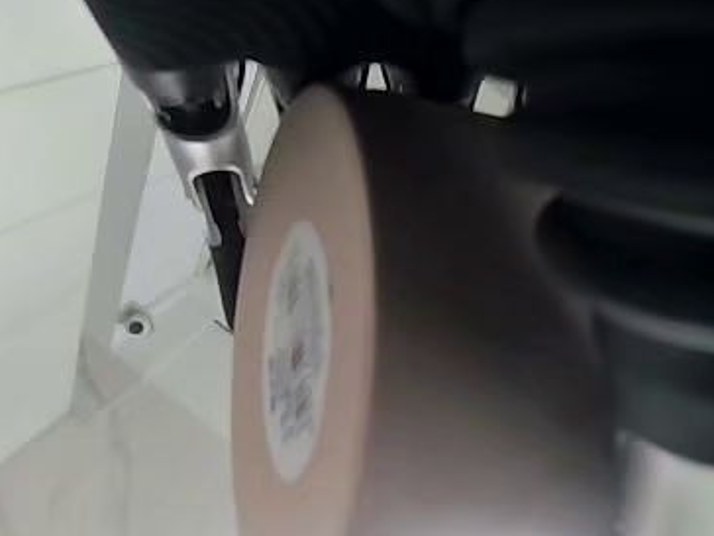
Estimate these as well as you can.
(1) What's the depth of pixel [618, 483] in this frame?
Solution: approximately 7.5 centimeters
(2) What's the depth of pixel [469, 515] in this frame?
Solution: approximately 7.2 centimeters
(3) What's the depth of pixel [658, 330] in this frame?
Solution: approximately 5.8 centimeters
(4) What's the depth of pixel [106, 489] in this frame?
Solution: approximately 115.3 centimeters
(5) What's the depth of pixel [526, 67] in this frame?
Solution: approximately 6.3 centimeters
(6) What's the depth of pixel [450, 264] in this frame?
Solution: approximately 7.5 centimeters
